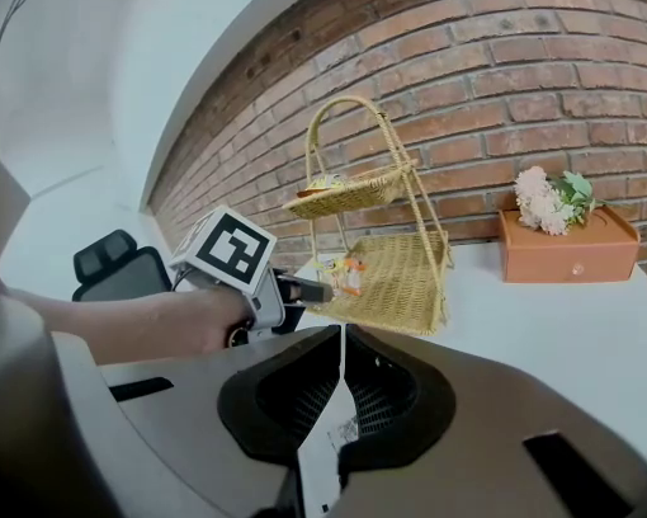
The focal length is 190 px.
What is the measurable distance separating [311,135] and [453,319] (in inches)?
14.26

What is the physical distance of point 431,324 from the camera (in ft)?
0.664

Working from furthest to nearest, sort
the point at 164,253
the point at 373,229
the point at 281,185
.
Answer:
the point at 164,253
the point at 281,185
the point at 373,229

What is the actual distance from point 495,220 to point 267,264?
453 millimetres

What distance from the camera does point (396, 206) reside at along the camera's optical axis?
0.427 m

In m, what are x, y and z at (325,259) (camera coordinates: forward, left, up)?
(0.597, -0.006, -0.002)

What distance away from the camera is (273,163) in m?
0.552

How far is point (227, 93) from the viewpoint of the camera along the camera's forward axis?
492 mm

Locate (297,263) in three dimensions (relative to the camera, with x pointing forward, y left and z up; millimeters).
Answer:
(744, 101, -18)

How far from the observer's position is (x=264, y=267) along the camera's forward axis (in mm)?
175

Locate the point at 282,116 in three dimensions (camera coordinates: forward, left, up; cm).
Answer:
(44.8, 12.5, 39.7)

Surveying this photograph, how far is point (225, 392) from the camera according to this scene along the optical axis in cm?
5.5

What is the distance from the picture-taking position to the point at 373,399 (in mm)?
84

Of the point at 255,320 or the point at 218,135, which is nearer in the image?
the point at 255,320

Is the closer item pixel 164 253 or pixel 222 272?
pixel 222 272

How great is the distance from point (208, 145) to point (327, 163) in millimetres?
606

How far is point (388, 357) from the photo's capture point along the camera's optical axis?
75 millimetres

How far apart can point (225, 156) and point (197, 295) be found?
0.720m

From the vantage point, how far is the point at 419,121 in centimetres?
29.8

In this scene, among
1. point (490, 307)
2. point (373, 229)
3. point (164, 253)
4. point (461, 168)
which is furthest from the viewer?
point (164, 253)

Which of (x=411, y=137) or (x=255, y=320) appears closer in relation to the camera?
(x=255, y=320)

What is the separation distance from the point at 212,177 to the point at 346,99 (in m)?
0.799

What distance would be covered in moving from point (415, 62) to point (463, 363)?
473mm
